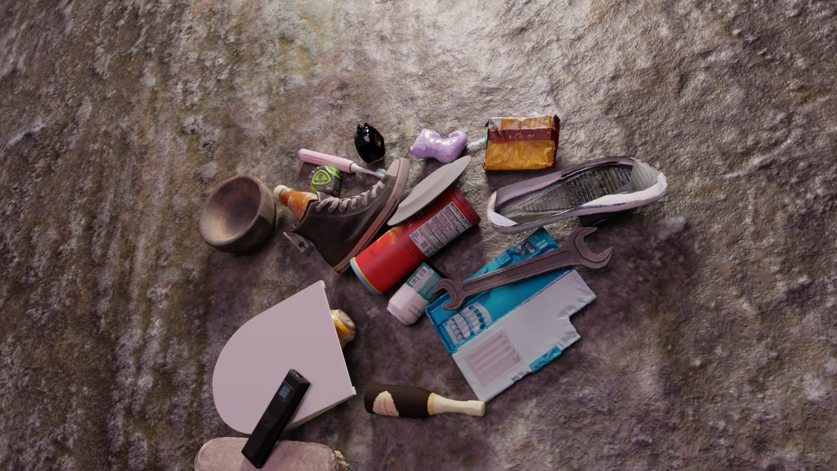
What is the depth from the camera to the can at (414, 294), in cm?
96.4
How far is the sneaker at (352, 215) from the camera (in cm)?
105.2
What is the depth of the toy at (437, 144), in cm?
109.6
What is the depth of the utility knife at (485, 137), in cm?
106.0
